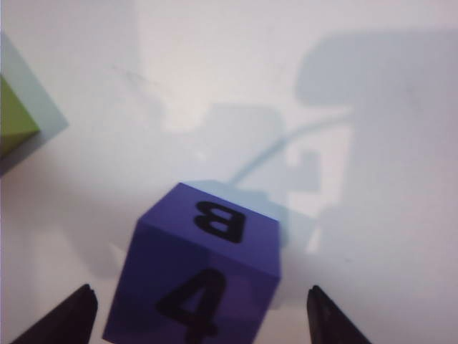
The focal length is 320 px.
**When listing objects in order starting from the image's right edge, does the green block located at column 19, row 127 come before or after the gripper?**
after

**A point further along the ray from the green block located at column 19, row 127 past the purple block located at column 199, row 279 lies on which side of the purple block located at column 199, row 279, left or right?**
right

